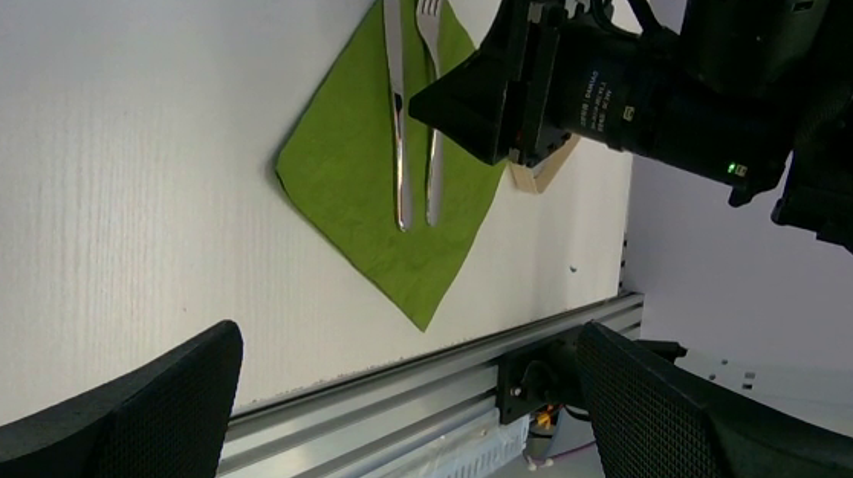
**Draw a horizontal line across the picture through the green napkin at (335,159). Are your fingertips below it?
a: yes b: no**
a

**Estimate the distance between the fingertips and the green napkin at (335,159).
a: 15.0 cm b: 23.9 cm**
b

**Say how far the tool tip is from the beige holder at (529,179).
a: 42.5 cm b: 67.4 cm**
a

